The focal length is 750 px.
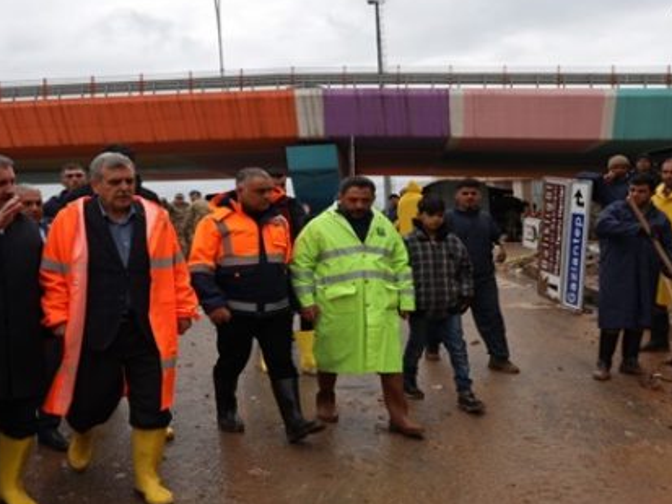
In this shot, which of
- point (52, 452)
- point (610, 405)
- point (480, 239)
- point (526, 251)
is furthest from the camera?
point (526, 251)

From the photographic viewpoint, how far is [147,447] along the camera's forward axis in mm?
3817

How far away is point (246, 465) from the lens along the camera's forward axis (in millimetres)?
4343

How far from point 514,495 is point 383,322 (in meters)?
1.34

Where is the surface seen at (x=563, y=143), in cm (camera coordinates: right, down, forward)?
(873, -416, 2920)

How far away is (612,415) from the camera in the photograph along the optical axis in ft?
17.2

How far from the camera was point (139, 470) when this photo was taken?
382cm

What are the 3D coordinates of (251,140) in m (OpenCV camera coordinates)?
(-3.29, -4.32, 28.99)

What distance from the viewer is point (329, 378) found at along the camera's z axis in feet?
16.9

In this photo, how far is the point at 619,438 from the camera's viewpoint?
188 inches

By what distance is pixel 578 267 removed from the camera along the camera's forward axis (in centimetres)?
828

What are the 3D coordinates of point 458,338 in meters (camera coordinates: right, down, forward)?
(0.89, 0.63, 5.54)

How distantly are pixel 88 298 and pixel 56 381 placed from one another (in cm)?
45

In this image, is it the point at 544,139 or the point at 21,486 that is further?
the point at 544,139

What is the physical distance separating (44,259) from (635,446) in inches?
140

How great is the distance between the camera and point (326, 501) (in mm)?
3819

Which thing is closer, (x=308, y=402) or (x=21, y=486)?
(x=21, y=486)

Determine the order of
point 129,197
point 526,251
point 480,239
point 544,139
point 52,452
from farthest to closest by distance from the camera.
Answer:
point 544,139
point 526,251
point 480,239
point 52,452
point 129,197

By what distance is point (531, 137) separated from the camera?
2858 centimetres

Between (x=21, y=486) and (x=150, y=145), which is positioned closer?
(x=21, y=486)

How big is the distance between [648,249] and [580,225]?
6.63ft

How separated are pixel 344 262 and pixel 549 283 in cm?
525

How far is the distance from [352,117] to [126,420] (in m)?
23.9
